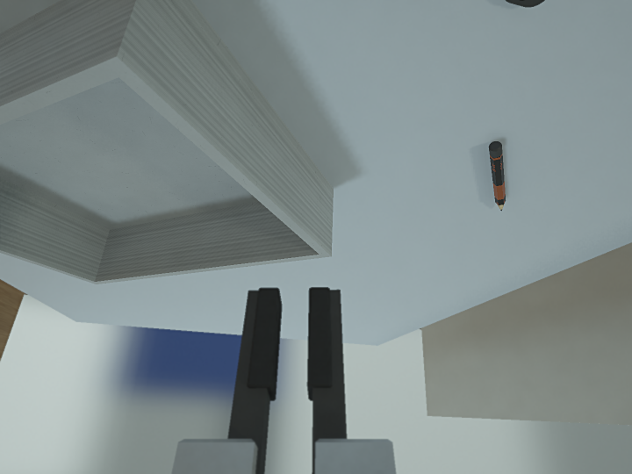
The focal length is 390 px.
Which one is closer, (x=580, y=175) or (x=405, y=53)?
(x=405, y=53)

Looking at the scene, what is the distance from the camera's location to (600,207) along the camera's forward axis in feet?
1.089

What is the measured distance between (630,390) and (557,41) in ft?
1.724

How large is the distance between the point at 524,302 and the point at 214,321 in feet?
2.039

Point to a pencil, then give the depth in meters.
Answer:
[498,173], 0.279 meters

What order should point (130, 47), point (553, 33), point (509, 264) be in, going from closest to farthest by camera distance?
point (130, 47)
point (553, 33)
point (509, 264)

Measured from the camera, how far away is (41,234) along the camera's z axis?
0.348m

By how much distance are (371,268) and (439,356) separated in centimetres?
61.6

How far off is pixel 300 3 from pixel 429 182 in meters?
0.173

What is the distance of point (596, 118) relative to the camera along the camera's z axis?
23.6 centimetres

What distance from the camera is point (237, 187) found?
0.321 m

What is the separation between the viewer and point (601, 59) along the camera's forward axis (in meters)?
0.197

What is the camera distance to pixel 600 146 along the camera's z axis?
0.849 feet

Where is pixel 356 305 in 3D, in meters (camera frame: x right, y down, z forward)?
(0.070, 0.116, 0.666)

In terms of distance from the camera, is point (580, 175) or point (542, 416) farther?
point (542, 416)

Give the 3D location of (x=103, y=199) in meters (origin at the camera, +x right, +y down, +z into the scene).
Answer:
(-0.191, -0.034, 0.351)

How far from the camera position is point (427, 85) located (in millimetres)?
218

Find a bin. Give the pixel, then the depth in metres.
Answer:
(130, 165), 0.299 metres

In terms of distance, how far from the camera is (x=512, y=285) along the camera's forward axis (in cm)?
53.4
